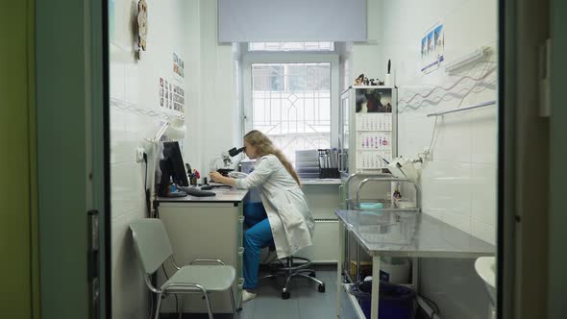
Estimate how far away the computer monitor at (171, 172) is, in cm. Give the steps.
Edge pixels: (167, 141), (167, 196)
Physical span ≈ 37.5 cm
Span in pixels = 196 − 141 = 55 px
Focal length ≈ 430 px
Distance from the camera = focal length × physical span ÷ span in pixels = 430 × 37.5 ÷ 55 = 293.2 cm
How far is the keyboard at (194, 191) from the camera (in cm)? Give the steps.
Edge pixels: (178, 188), (215, 195)
Physical span ≈ 26.7 cm
Span in pixels = √((215 − 178)² + (195 − 188)²) = 38 px
Distance from the camera = focal length × physical span ÷ span in pixels = 430 × 26.7 ÷ 38 = 302.1 cm
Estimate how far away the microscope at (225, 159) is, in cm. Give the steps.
Edge pixels: (215, 170), (244, 146)
Physical span ≈ 36.6 cm
Span in pixels = √((244 − 215)² + (170 − 146)²) = 38 px
Distance from the camera = focal length × physical span ÷ span in pixels = 430 × 36.6 ÷ 38 = 414.2 cm
